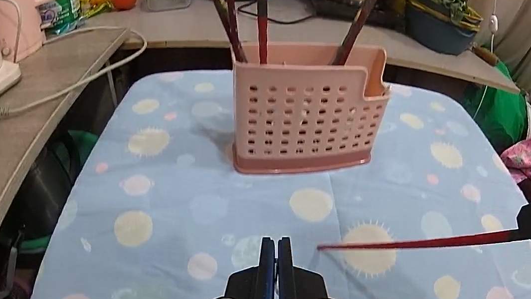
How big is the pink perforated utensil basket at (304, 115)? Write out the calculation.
True size ≈ 15.9 cm
Edges: (312, 44), (312, 171)
Size in the image = 171 - 44 = 127 px
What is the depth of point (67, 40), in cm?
50.9
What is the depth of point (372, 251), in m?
0.314
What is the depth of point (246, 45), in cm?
32.6
